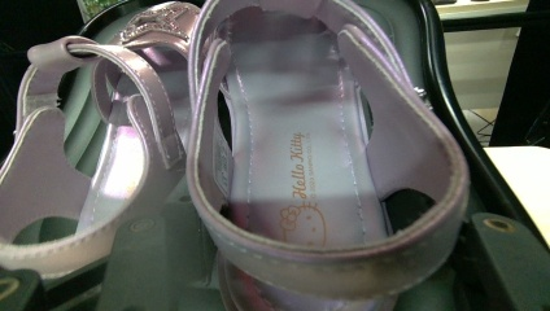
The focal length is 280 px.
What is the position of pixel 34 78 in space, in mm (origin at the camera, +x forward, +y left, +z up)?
(100, 86, 28)

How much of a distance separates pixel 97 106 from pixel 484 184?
0.652ft

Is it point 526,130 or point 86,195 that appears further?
point 526,130

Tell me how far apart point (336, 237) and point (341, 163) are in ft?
0.10

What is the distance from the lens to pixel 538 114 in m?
1.12

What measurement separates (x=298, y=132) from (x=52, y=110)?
97 millimetres

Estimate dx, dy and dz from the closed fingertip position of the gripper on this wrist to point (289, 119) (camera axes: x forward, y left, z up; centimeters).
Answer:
(1.3, 0.2, 2.2)

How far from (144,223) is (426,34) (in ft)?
0.66

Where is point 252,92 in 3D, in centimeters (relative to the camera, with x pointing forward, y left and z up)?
(13.4, 1.1, 3.0)

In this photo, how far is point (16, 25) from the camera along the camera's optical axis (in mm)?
804

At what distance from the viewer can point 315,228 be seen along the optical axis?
0.292 ft

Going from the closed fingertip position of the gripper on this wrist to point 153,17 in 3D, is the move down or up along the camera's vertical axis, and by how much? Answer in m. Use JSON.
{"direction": "up", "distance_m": 0.088}

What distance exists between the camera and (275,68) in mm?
140

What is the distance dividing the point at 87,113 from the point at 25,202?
113 mm

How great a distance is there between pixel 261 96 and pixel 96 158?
0.11 meters

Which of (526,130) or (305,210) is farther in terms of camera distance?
(526,130)

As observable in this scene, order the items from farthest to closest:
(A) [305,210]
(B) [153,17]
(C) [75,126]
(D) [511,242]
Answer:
(C) [75,126], (B) [153,17], (A) [305,210], (D) [511,242]

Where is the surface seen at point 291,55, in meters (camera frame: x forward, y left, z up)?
(0.139, -0.008, 0.050)

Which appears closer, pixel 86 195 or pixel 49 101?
pixel 49 101

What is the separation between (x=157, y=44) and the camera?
0.513 ft

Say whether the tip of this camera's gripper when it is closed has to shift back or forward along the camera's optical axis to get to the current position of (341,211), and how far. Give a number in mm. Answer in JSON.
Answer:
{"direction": "back", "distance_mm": 21}

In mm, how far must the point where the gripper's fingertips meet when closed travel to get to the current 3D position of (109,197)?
90

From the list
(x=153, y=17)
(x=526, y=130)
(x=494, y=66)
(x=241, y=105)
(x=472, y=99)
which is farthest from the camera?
(x=472, y=99)

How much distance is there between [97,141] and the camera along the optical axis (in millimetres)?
178

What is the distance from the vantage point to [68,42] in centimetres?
9.9

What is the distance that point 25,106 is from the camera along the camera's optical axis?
101mm

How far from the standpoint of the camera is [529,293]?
5.0 cm
